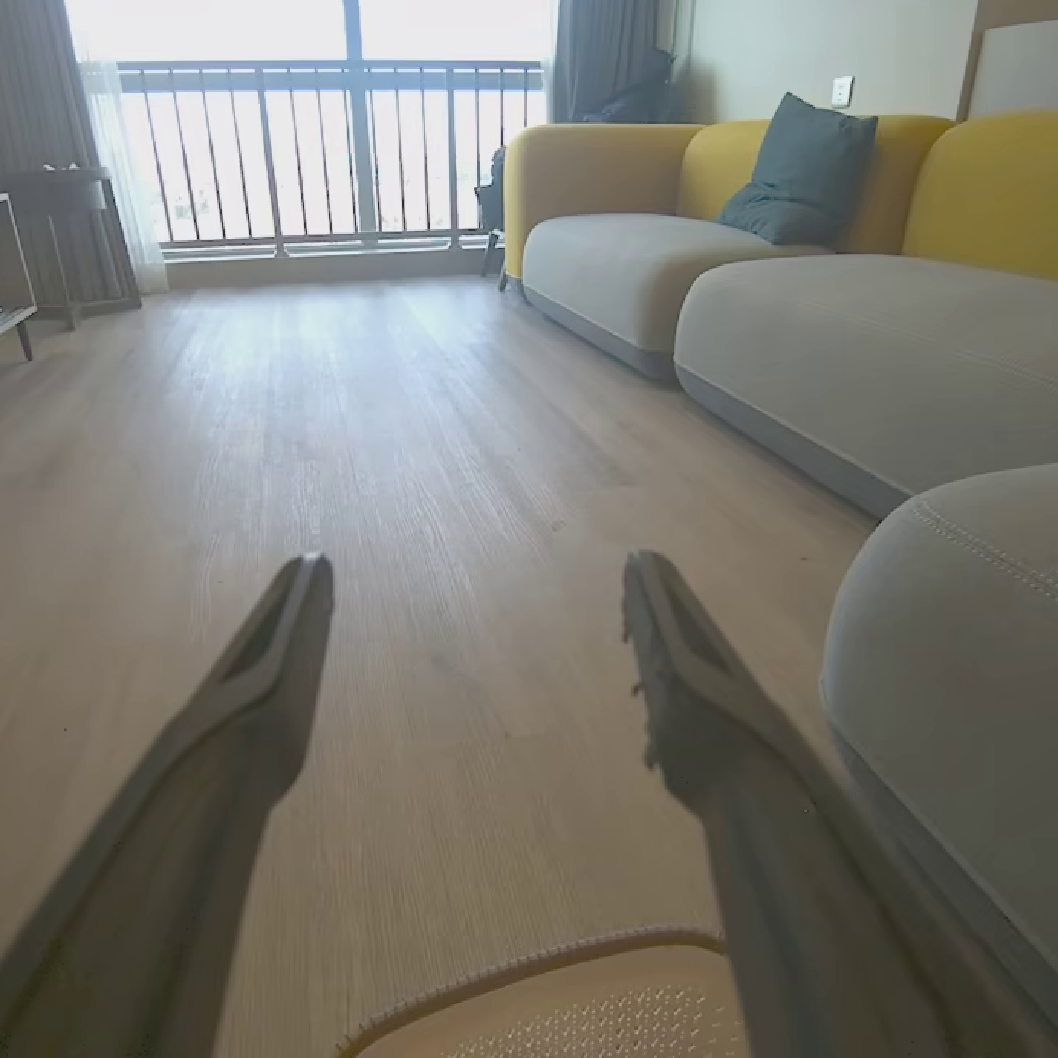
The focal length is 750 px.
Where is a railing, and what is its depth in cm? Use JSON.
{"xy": [297, 150], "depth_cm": 325.9}
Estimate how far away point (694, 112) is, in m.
2.853
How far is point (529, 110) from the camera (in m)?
3.369
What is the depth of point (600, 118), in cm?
307.1
